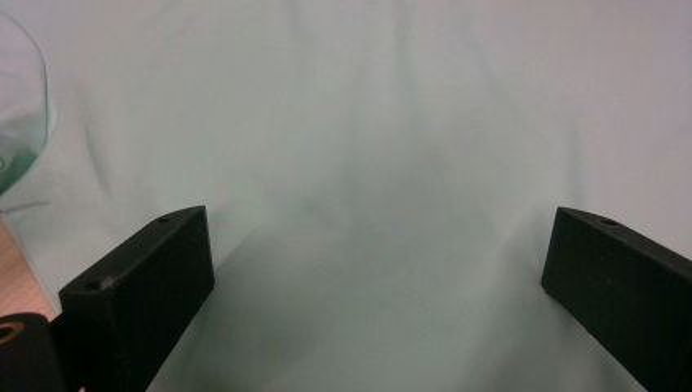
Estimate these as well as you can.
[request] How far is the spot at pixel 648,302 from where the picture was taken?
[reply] 0.06m
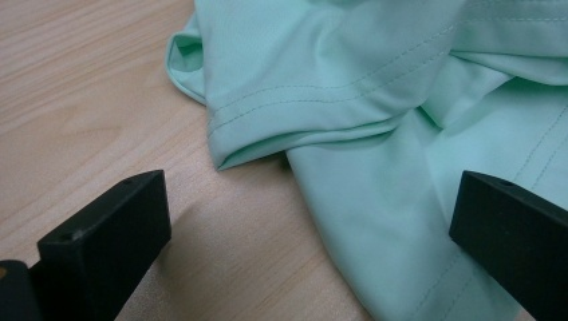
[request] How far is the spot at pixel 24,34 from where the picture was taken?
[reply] 0.14m
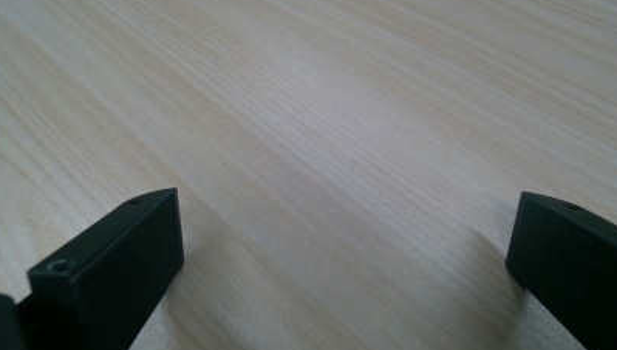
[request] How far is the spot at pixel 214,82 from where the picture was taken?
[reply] 0.13m
